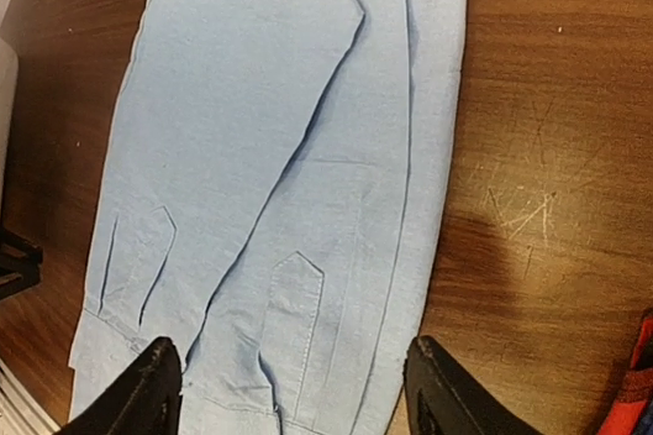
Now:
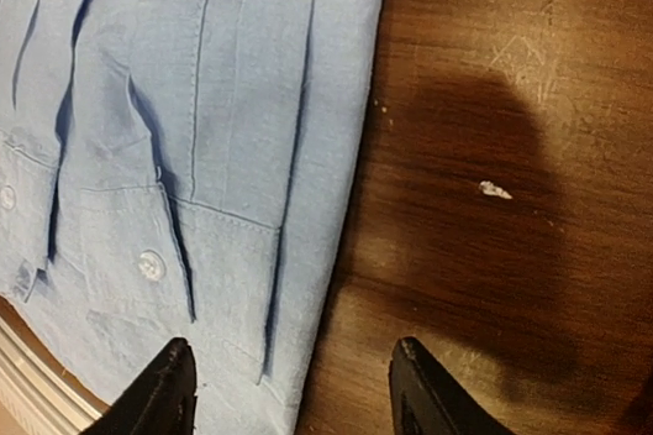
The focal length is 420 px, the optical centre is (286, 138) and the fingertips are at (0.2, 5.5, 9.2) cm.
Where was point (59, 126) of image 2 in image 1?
[189, 355]
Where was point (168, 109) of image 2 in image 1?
[284, 375]
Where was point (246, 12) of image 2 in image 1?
[340, 337]
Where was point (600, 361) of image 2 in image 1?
out of view
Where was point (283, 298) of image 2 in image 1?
out of view
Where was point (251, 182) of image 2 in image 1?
[331, 420]
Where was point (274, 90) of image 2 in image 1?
[351, 379]
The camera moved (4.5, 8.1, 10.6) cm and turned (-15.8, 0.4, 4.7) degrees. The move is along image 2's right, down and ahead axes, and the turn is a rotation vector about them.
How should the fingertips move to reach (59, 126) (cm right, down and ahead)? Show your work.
Same point in image 1: (189, 355)
Lens distortion: too large to triangulate
Depth by eye: about 17.2 cm
Right of the camera: about -10.3 cm
Down from the camera: about -0.5 cm
From the fingertips = (right, down, depth) - fingertips = (-10.3, -0.5, 17.2) - (0.2, 5.5, 9.2) = (-10.5, -6.0, 8.0) cm
Between the fingers? no
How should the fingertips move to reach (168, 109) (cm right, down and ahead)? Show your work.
Same point in image 1: (284, 375)
Lens distortion: too large to triangulate
Depth by eye: about 13.5 cm
Right of the camera = (x - centre x) * depth / focal length = (168 - 286) * 13.5 / 420 = -3.8 cm
Down from the camera = (y - centre y) * depth / focal length = (109 - 138) * 13.5 / 420 = -0.9 cm
From the fingertips = (right, down, depth) - fingertips = (-3.8, -0.9, 13.5) - (0.2, 5.5, 9.2) = (-4.0, -6.4, 4.3) cm
Between the fingers? no
